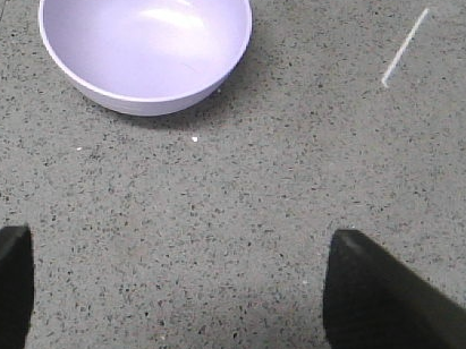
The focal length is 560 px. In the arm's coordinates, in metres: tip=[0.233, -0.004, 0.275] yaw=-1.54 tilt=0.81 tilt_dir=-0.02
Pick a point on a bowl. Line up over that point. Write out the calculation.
Bowl: at (145, 20)
Where the gripper would land: (153, 344)
Gap right in the image ≈ -0.013 m
Gap up in the image ≈ 0.216 m
Image right, in the arm's axes = (cos(yaw), sin(yaw)) = (cos(-1.54), sin(-1.54)) = (0.031, -1.000)
Image up, in the arm's axes = (-sin(yaw), cos(yaw)) = (1.000, 0.031)
Move = gap right × image right + gap up × image up = -0.013 × (0.031, -1.000) + 0.216 × (1.000, 0.031) = (0.216, 0.020) m
Target = tip + move = (0.233, -0.004) + (0.216, 0.020) = (0.449, 0.016) m
Distance to move = √(0.216² + 0.020²) = 0.217 m
Lined up before the move (within 0.02 m)? 0.217 ≥ 0.02, so no
